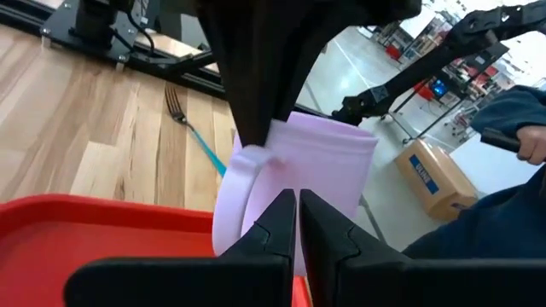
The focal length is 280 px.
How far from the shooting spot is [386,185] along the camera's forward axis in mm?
2605

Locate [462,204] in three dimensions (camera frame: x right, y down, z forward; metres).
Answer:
(1.725, 0.443, 2.510)

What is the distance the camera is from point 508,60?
11.831 ft

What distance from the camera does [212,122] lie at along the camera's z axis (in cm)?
53.6

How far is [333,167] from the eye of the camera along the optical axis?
0.462ft

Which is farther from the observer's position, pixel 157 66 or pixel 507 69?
pixel 507 69

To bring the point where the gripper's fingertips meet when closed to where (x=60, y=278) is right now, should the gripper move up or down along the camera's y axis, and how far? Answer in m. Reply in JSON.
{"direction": "down", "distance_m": 0.096}

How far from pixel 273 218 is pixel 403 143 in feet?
12.86

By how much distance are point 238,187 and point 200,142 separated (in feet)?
1.27

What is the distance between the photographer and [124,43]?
1.629ft

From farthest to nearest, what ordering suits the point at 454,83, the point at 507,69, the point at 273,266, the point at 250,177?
the point at 507,69, the point at 454,83, the point at 250,177, the point at 273,266

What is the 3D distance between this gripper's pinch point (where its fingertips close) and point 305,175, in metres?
0.03

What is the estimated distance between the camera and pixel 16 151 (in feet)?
1.03

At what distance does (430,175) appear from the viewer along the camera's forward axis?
262.2 cm

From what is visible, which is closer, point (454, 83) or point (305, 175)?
point (305, 175)

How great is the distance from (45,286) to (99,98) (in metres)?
0.28

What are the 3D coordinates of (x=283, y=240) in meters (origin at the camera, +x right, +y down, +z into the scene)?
(0.002, 0.020, 0.066)

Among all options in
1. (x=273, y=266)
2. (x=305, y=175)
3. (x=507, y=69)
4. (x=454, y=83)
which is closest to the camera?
(x=273, y=266)

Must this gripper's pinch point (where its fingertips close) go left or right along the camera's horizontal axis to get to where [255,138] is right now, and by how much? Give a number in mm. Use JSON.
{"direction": "left", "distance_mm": 20}

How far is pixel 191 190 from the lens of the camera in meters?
0.41

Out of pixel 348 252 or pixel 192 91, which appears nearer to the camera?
pixel 348 252

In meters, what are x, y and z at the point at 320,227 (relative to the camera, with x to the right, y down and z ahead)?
(0.012, 0.019, 0.074)

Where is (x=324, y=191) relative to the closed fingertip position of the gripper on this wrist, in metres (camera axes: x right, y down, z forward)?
(0.016, -0.001, 0.034)

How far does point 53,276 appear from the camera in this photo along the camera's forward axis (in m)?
0.26

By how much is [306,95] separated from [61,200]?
2.67 meters

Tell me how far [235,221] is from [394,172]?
3.06 meters

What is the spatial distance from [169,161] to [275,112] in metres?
0.33
